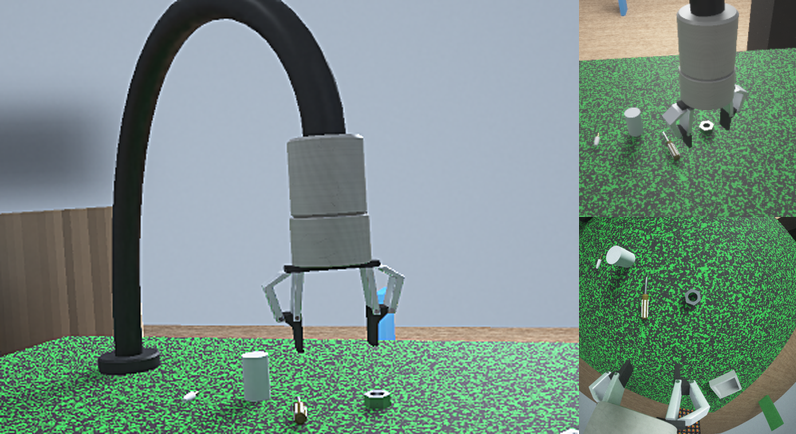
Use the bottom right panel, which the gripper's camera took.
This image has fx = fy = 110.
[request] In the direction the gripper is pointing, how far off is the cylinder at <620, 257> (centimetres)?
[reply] 3.8 centimetres
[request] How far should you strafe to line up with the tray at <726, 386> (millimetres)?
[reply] 176 millimetres right
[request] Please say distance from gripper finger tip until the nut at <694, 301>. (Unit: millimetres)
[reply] 125 millimetres
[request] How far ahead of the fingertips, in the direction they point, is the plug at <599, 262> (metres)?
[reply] 0.081 metres
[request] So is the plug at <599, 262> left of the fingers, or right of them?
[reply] left
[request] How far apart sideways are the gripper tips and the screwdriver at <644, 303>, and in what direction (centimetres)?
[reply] 2.5 centimetres left
